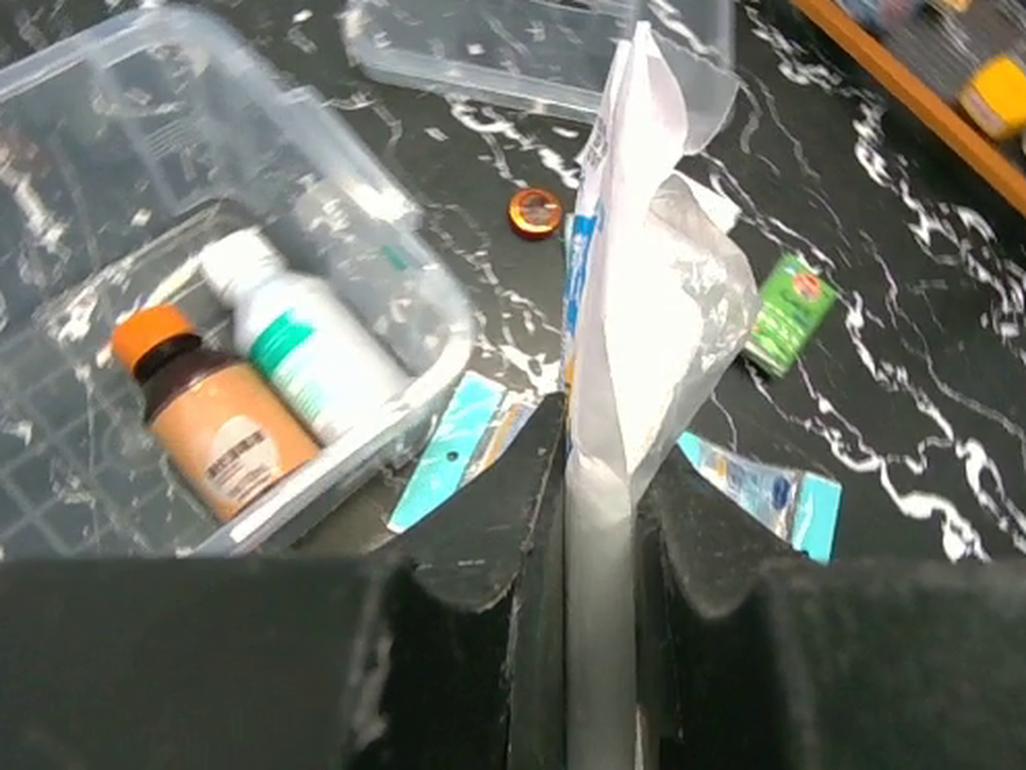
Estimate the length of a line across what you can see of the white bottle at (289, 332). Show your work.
Real span ≈ 4.1 cm
Endpoints: (255, 363), (334, 293)
Apparent span = √((334 - 255)² + (363 - 293)²) = 106 px
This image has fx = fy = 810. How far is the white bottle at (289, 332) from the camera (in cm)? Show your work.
Depth = focal length · real span / apparent span = 810 · 4.1 / 106 = 31.3 cm
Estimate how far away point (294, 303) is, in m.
0.323
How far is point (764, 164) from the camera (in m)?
0.469
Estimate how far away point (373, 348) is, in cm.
32.8
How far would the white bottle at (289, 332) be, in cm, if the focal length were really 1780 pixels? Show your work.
Depth = focal length · real span / apparent span = 1780 · 4.1 / 106 = 68.8 cm
